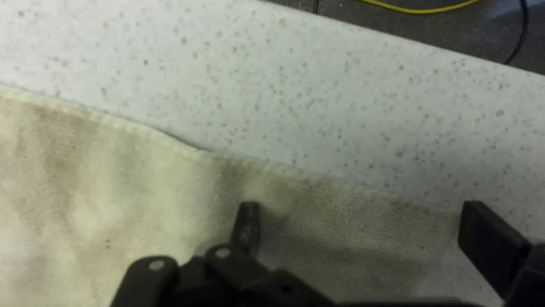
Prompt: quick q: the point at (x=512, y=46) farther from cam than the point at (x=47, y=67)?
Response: Yep

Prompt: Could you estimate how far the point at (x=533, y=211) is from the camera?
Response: Roughly 16.2 cm

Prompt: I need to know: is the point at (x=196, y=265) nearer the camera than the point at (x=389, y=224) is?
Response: Yep

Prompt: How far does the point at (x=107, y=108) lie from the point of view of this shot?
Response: Roughly 14.9 cm

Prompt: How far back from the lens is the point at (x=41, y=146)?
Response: Roughly 15.1 cm

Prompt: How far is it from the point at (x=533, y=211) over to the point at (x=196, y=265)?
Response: Roughly 14.6 cm

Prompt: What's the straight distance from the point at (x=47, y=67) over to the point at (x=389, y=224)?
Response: Roughly 15.0 cm

